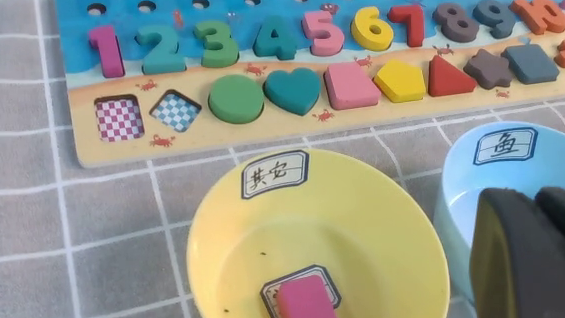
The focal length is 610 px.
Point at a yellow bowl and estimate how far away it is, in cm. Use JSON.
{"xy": [214, 231], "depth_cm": 29.3}
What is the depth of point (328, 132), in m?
0.382
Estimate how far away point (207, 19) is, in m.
0.424
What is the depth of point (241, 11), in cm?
43.6
